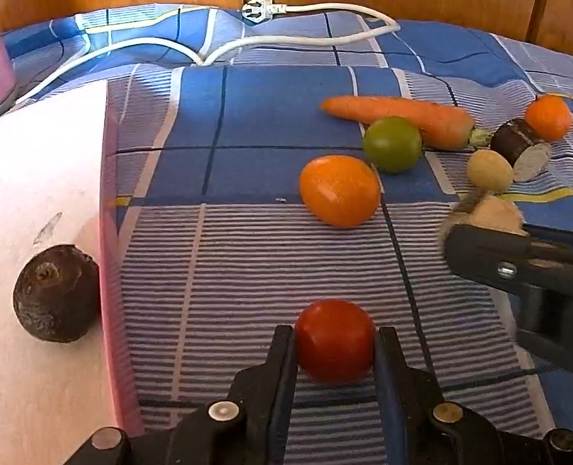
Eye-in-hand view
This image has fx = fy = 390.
Q: Answer this for the image: the blue checked cloth at (x=273, y=111) closer to the camera than the spot at (x=66, y=236)? Reply YES or NO.
A: NO
Q: From the camera, how far is the red tomato at (x=336, y=335)? Roughly is fine.
A: 12 centimetres or so.
Q: how far away is the blue checked cloth at (x=273, y=111) from the dark round fruit at (x=55, y=293)
Roughly is fine.
A: Straight line: 19 centimetres.
Q: need distance the red tomato at (x=336, y=335) to the spot at (x=284, y=97)
Roughly is fine.
A: About 20 centimetres, straight-line.
Q: Is the spot at (x=182, y=165) at less than 30 centimetres from the camera? Reply YES or NO.
A: YES
